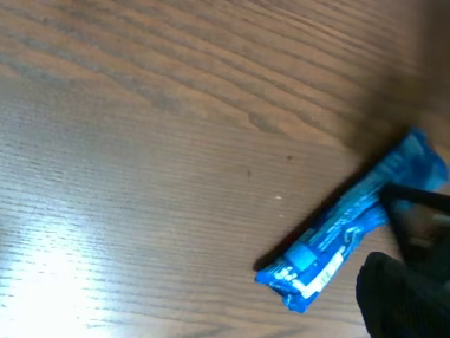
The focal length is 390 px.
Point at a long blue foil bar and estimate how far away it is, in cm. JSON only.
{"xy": [297, 277], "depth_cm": 32.9}
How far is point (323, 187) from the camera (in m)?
0.34
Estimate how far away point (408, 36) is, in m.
0.33
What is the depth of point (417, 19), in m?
0.33
